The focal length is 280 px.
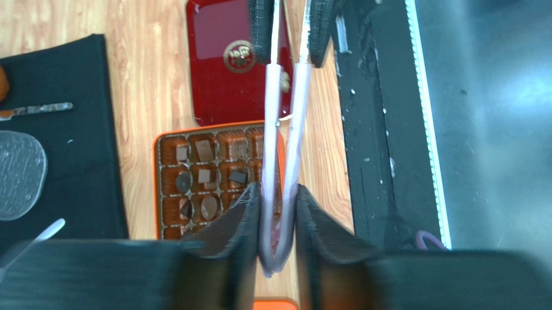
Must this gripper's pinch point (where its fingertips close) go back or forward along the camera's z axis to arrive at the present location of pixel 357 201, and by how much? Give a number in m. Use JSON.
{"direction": "forward", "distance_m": 0.263}

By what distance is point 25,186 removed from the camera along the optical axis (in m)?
0.471

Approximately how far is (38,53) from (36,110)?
0.109 m

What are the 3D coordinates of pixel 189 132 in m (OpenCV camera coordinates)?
(-0.130, -0.036, 0.400)

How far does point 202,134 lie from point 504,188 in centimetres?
43.1

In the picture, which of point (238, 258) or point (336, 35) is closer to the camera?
point (238, 258)

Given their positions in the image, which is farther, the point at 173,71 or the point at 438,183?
the point at 173,71

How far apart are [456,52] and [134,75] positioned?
1.700ft

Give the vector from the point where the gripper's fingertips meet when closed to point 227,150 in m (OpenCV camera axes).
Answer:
(-0.077, -0.029, 0.270)

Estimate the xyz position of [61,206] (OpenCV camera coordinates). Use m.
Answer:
(-0.362, 0.082, 0.460)

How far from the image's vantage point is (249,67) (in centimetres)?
45.2

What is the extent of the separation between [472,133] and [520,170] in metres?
0.080

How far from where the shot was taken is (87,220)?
1.479ft

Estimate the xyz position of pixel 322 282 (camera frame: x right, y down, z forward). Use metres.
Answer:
(0.010, 0.030, 0.067)

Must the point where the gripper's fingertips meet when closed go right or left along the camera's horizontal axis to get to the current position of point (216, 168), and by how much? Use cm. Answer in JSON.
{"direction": "left", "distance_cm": 9.3}

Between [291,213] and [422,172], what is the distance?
34.1 cm

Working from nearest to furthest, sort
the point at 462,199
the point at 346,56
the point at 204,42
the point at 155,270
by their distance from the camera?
the point at 155,270, the point at 462,199, the point at 346,56, the point at 204,42

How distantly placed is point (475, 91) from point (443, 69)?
2.16 inches

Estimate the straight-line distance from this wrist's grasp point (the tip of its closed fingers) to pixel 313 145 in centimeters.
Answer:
28.7

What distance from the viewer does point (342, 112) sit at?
0.430m

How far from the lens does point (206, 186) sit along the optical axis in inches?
16.19

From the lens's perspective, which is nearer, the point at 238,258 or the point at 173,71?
the point at 238,258

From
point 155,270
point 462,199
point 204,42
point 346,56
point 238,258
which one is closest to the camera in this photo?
point 155,270

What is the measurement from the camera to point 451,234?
38.7cm

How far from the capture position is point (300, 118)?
0.117 metres

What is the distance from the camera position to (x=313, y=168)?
0.426 m

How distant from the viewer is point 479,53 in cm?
40.8
